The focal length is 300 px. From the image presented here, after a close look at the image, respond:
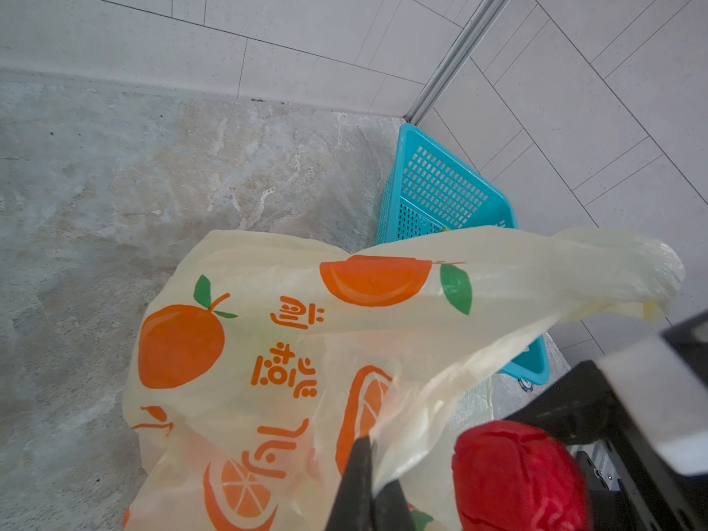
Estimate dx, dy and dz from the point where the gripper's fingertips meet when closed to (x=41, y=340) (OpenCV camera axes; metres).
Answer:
(-0.245, -0.001, 0.146)

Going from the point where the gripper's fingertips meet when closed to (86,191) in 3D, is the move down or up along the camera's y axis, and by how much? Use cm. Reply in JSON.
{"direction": "up", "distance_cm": 12.3}

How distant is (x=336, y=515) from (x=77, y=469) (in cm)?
25.4

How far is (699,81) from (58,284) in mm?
862

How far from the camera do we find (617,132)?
0.530 meters

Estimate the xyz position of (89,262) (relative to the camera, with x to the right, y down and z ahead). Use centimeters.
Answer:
(-23.9, -0.2, 27.8)

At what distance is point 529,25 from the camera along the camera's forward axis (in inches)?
23.36

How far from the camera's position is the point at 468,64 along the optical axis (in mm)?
685

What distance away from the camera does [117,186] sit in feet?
1.064

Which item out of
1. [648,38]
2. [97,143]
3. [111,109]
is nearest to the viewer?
[97,143]

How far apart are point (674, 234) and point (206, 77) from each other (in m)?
0.812

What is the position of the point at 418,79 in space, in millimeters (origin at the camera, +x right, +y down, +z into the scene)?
(148, -392, 686)

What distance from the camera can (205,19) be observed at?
1.330 ft

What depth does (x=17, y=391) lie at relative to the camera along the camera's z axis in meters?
0.216

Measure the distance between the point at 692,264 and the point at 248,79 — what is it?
2.657 ft

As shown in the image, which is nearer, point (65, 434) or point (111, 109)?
point (65, 434)

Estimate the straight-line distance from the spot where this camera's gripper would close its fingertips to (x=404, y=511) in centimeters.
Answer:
2.9

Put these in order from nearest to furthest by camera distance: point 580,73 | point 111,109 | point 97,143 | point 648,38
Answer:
point 97,143 < point 111,109 < point 648,38 < point 580,73

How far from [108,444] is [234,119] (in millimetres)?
401

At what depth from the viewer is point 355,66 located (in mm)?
575

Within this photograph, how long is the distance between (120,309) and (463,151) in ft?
2.405

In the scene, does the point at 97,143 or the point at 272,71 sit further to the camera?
the point at 272,71

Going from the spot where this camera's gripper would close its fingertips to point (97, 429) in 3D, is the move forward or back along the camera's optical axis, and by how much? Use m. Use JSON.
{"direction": "forward", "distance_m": 0.134}

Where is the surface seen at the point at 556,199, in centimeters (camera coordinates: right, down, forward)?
(43.2, -13.0, 61.6)

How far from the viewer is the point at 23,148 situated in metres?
0.300

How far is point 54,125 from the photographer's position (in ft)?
1.071

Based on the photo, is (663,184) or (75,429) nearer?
(75,429)
